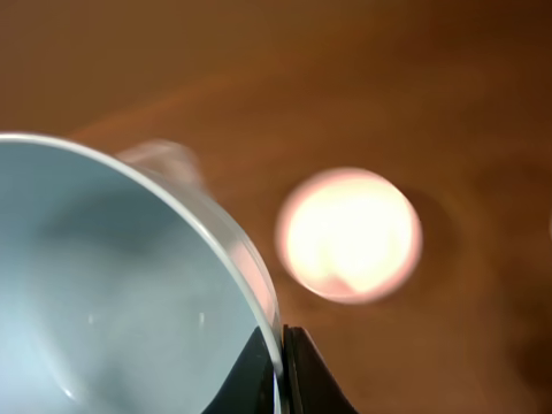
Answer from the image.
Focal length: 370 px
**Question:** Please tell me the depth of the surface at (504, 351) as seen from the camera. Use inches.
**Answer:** I'd say 11.4 inches.

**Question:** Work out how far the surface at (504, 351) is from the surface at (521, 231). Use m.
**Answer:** That's roughly 0.105 metres.

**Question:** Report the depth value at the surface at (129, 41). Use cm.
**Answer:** The depth is 49.9 centimetres.

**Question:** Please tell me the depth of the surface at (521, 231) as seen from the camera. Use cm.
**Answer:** 32.2 centimetres.

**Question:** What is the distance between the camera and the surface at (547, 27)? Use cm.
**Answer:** It's about 40.0 centimetres away.

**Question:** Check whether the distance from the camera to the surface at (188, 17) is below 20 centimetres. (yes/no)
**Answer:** No.

